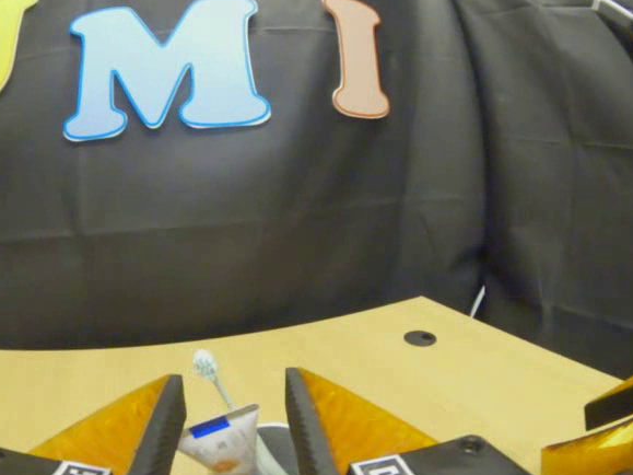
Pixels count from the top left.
distance from the spot at (324, 16) to the spot at (317, 107) (millimetres)? Reply in plain English. The spot at (317, 107) lies at a distance from the spot at (324, 16) of about 340 millimetres.
What's the range from the camera to the spot at (454, 124) (millimetres)? Reply in plain English. From where the picture was taken, the spot at (454, 124) is about 1003 millimetres away.
Distance of the spot at (86, 251) relative to the spot at (359, 435) (millimetres)? Reply in plain English. The segment joining the spot at (359, 435) and the spot at (86, 251) has a length of 629 millimetres.
depth of the spot at (151, 116)
[millimetres] Reply in plain English. Measured from the camera, the spot at (151, 116) is 589 millimetres away.
what is distance of the spot at (324, 16) to the camera
[millimetres] Reply in plain English. Measured from the camera, the spot at (324, 16) is 785 millimetres away.
Pick the farther one: the spot at (359, 435) or the spot at (317, 107). Reply in plain English. Comparing how far the spot at (359, 435) and the spot at (317, 107) are from the camera, the farther is the spot at (317, 107).
From the camera, how far is the spot at (143, 43) (millimetres)? Reply in plain English. From the viewpoint of this photo, the spot at (143, 43) is 571 millimetres away.
